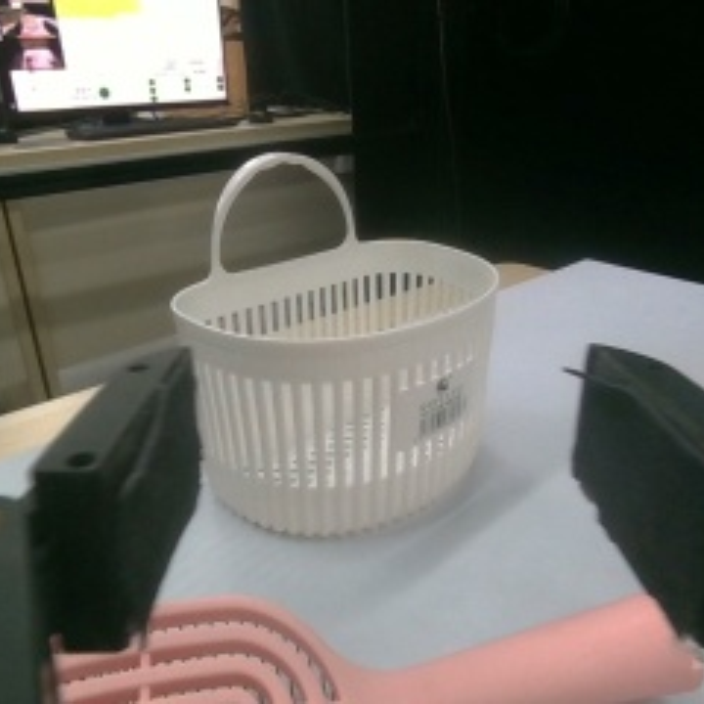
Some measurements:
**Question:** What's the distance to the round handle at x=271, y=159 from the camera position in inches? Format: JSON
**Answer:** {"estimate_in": 12.4}

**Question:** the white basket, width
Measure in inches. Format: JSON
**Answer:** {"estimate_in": 6.2}

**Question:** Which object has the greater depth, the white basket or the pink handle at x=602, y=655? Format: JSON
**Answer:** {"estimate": "white basket"}

